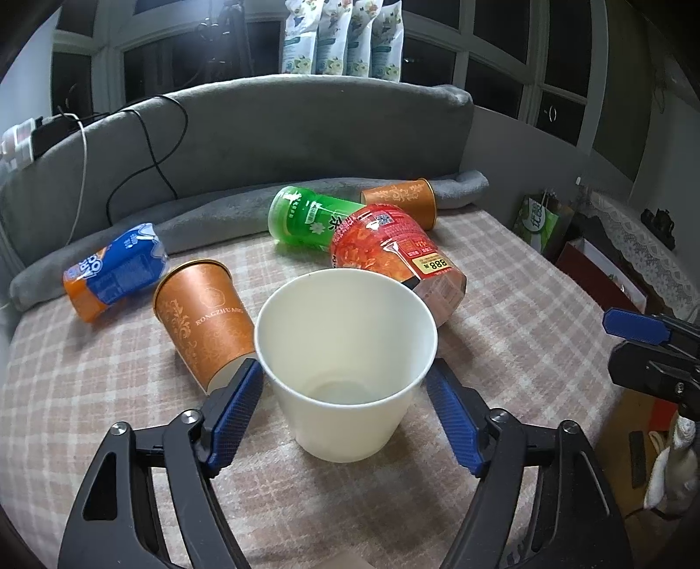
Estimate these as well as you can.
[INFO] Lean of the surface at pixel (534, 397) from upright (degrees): 90
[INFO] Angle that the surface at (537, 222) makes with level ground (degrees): 89
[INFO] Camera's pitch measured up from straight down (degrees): 48
